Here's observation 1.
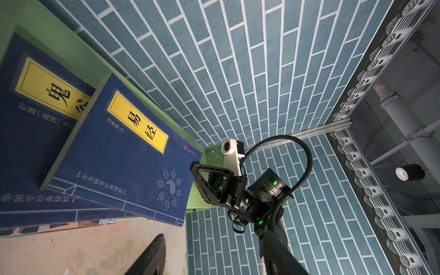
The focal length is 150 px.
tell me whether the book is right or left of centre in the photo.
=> left
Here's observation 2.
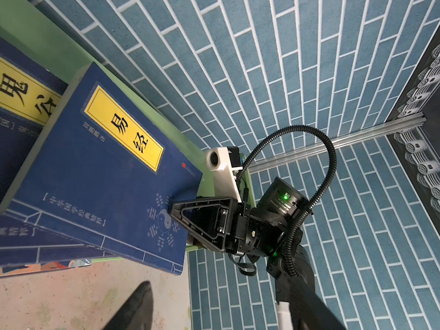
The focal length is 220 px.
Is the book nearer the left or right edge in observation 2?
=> left
